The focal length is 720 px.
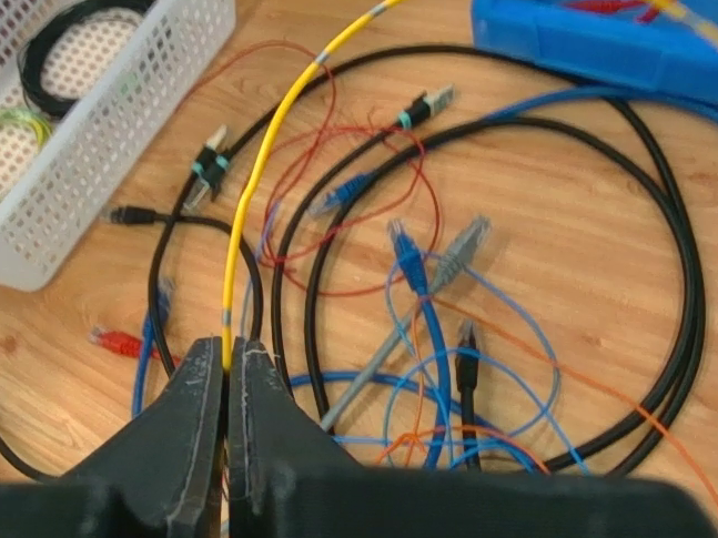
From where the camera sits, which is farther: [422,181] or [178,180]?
[178,180]

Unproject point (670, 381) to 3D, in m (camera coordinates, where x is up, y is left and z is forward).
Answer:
(-0.054, -0.145, 0.373)

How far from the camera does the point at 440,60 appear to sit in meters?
0.513

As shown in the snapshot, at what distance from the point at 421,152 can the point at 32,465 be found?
31.8cm

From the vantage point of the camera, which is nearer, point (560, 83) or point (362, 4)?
point (560, 83)

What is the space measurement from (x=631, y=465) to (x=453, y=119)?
0.775 ft

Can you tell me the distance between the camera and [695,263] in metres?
0.401

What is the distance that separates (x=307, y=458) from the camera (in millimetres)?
82

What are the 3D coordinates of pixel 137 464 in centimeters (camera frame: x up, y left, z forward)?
(-2.2, 2.5, 7.9)

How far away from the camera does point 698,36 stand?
1.337 feet

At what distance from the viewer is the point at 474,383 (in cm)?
38.1

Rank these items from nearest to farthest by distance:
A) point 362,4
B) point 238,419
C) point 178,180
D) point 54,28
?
point 238,419, point 178,180, point 362,4, point 54,28

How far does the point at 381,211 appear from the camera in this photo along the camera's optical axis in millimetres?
459

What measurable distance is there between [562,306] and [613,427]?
7.0 centimetres

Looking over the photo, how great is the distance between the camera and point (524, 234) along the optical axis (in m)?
0.437

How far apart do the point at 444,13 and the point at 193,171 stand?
21.2cm

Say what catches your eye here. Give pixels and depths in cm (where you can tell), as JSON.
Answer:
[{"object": "blue bin", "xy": [607, 38], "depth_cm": 42.5}, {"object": "long white basket", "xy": [90, 145], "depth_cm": 45.1}, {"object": "black coil", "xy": [82, 29], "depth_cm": 61.2}, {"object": "thin yellow wire", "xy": [306, 79]}]

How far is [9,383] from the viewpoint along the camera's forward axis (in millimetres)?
458
